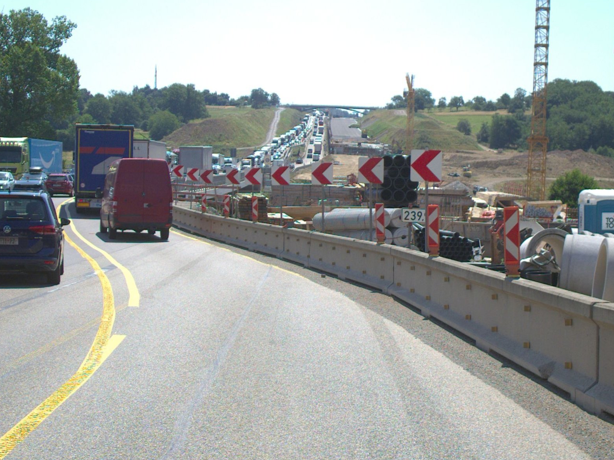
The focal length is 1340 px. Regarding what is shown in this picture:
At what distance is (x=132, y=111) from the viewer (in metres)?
59.9

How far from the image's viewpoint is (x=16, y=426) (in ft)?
30.0

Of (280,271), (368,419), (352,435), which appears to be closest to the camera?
(352,435)

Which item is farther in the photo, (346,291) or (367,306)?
(346,291)

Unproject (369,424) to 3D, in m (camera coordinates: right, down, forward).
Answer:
(0.44, 1.36, 9.42)

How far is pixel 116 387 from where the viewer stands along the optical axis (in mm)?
11106

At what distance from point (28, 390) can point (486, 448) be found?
407 cm

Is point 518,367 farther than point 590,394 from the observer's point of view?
Yes

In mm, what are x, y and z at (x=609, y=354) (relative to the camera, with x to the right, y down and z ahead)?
(2246, 924, 9993)

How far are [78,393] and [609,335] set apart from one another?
4175 mm

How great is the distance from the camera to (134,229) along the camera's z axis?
43904 mm

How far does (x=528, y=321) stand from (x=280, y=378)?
254 centimetres

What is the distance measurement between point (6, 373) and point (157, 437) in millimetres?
3450

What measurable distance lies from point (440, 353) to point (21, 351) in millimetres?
4283

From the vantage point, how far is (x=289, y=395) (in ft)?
35.3

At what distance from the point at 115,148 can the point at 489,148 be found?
40408mm

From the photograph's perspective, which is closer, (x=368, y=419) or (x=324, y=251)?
(x=368, y=419)

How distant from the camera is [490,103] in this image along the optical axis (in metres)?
21.1

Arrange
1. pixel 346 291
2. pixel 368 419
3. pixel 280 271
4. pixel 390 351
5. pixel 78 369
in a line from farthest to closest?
pixel 280 271 > pixel 346 291 > pixel 390 351 > pixel 78 369 > pixel 368 419

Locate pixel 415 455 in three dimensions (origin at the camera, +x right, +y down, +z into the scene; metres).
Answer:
(0.67, 1.38, 8.27)

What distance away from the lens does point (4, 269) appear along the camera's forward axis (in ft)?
72.8

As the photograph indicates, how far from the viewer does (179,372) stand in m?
12.2

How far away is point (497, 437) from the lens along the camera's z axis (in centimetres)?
902
